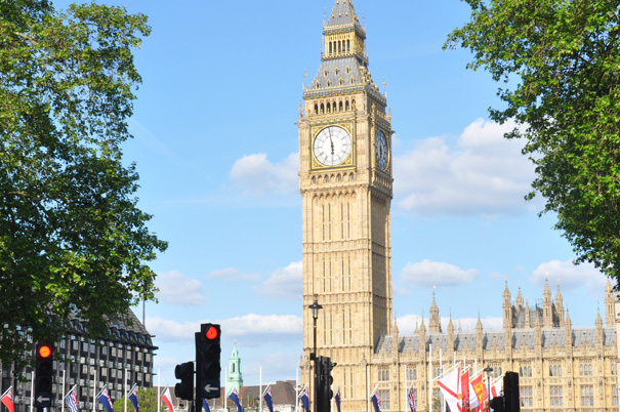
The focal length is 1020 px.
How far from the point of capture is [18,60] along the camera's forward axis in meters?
26.6

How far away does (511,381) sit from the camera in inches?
981

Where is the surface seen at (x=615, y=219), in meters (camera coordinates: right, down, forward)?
(6.91, 0.32, 23.35)

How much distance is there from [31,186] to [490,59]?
44.5 feet

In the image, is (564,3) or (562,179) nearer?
(564,3)

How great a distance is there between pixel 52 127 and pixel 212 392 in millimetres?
12808

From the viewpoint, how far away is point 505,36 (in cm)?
2724

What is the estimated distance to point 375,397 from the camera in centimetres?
6581

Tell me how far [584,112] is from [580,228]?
12.4 feet

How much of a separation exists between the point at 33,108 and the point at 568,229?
47.7ft

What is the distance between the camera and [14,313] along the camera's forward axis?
2640cm

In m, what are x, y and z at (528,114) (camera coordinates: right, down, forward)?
(5.88, -2.47, 27.86)

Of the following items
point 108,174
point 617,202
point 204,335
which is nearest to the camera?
point 204,335

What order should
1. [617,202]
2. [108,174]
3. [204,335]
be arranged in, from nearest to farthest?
[204,335], [617,202], [108,174]

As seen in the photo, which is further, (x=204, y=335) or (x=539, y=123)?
(x=539, y=123)

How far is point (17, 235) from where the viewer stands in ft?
87.5

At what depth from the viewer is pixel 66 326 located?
30267mm

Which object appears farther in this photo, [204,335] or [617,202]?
[617,202]

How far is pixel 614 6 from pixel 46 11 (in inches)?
667

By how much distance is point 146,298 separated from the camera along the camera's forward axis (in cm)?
2774

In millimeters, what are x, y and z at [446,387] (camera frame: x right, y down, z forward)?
(6468, 8649, 48381)

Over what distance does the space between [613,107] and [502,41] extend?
21.1ft

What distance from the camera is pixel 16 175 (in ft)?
86.8
